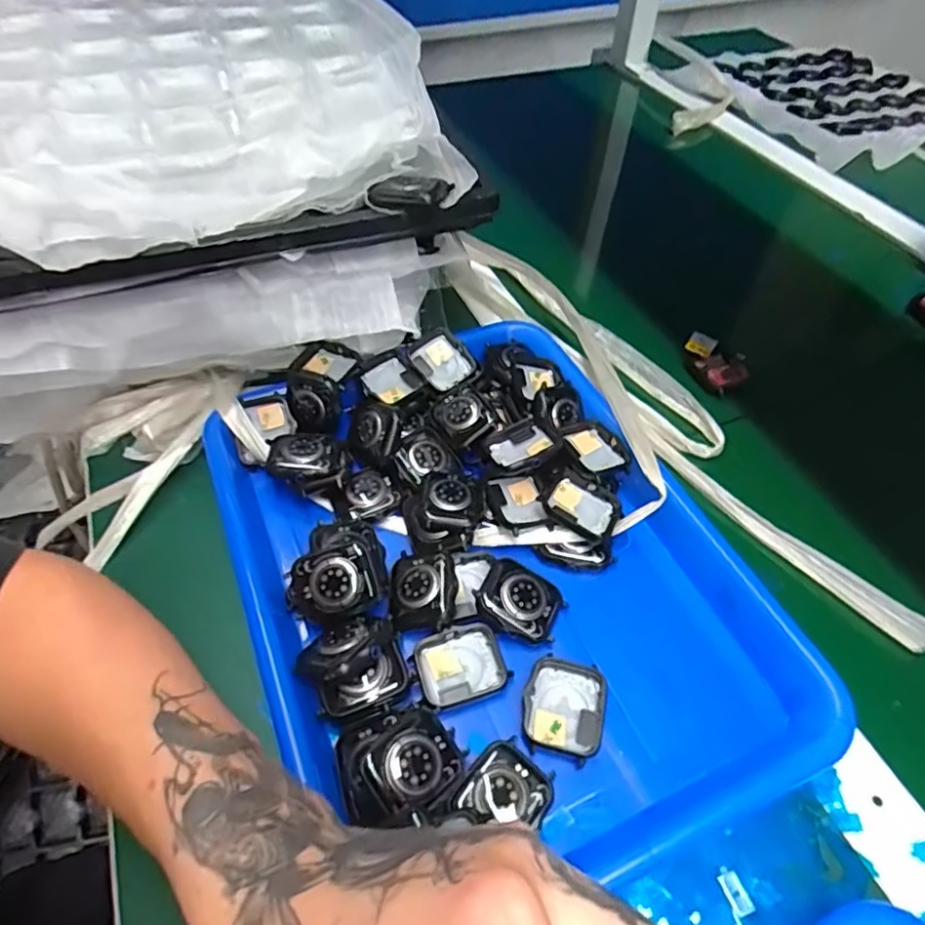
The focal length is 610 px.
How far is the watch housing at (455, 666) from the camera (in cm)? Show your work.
Edge pixels: (418, 678), (500, 649)
Actual size ~ 4.5 cm
Size in pixels = sqrt((500 - 418)**2 + (678 - 649)**2) = 87 px
Depth = focal length * actual size / size in pixels = 610 * 4.5 / 87 = 31.6 cm
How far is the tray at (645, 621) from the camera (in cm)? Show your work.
Edge pixels: (465, 330), (646, 863)
Actual size ~ 32.2 cm
Size in pixels = sqrt((646 - 465)**2 + (863 - 330)**2) = 563 px
Depth = focal length * actual size / size in pixels = 610 * 32.2 / 563 = 34.9 cm
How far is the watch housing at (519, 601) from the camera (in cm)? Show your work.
Edge pixels: (482, 584), (554, 622)
Actual size ~ 4.4 cm
Size in pixels = sqrt((554 - 482)**2 + (622 - 584)**2) = 81 px
Depth = focal length * actual size / size in pixels = 610 * 4.4 / 81 = 33.1 cm
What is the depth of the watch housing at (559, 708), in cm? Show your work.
Edge pixels: (564, 661), (564, 754)
Actual size ~ 4.6 cm
Size in pixels = 754 - 661 = 93 px
Depth = focal length * actual size / size in pixels = 610 * 4.6 / 93 = 30.2 cm
